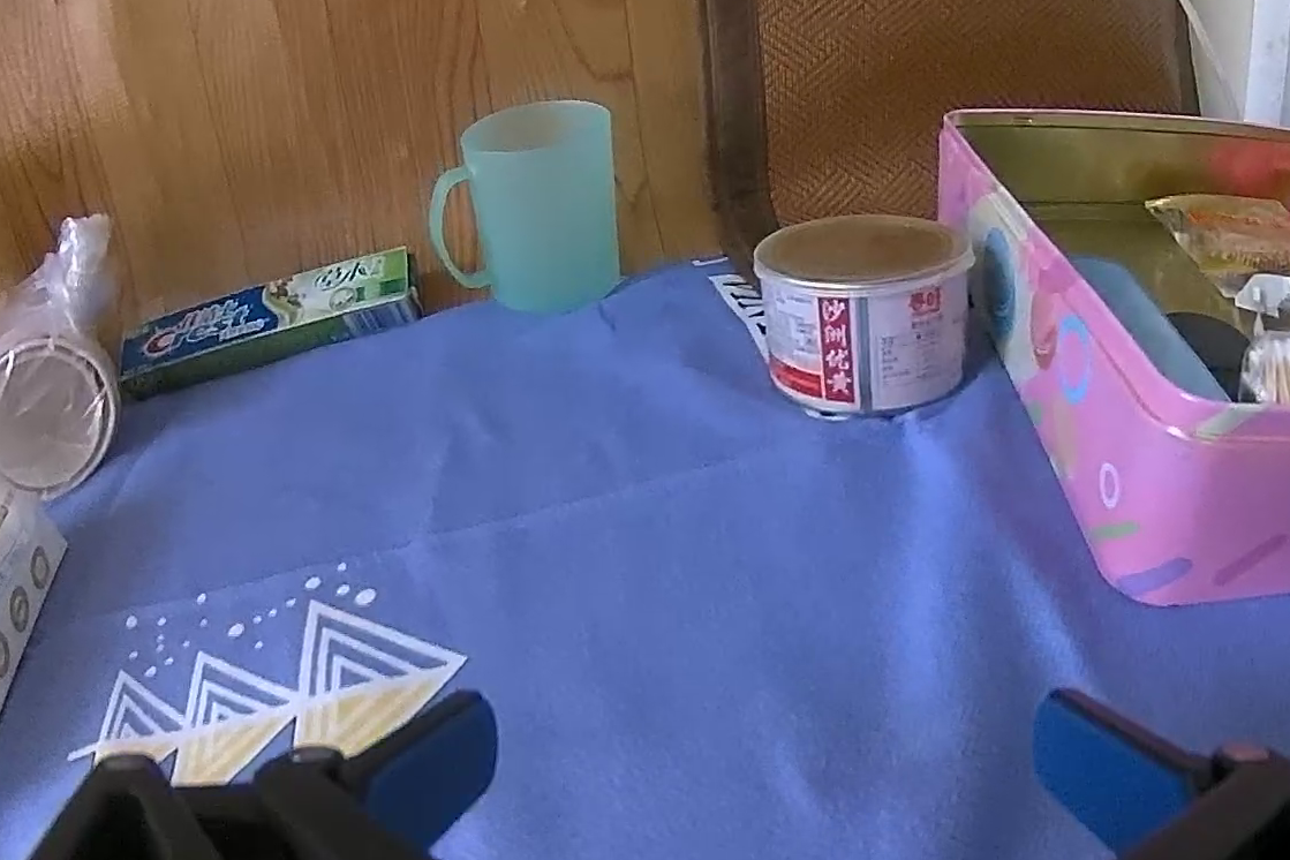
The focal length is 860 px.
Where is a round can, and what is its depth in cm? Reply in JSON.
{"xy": [867, 330], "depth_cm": 30.7}
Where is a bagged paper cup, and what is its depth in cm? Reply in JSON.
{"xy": [44, 408], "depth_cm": 32.9}
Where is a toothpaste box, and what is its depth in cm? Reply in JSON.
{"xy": [263, 315], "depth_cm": 43.1}
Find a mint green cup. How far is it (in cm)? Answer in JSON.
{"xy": [536, 203], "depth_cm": 41.4}
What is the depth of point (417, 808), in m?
0.10
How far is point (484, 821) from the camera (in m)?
0.20
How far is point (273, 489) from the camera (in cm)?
32.1
